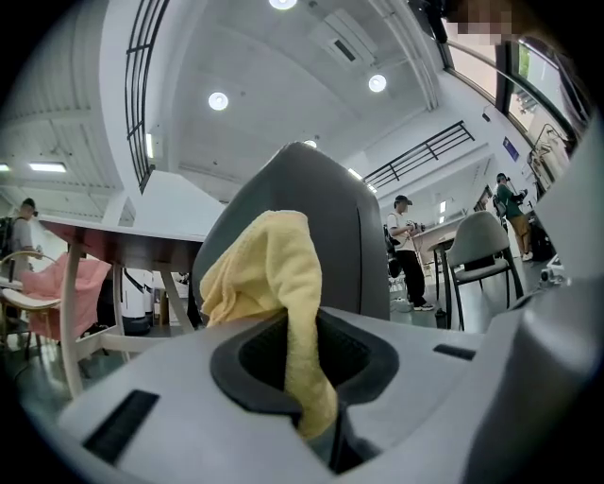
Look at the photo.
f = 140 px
<question>Give the 3D distance separating pixel (x=384, y=264) and pixel (x=338, y=143). Measure in meters.</question>
<answer>6.73 m</answer>
<question>whether pixel (x=266, y=152) is farther from the viewer than pixel (x=379, y=198)</question>
<answer>Yes</answer>
<question>is pixel (x=384, y=264) closer than 0.6 m to the camera</question>
<answer>Yes</answer>
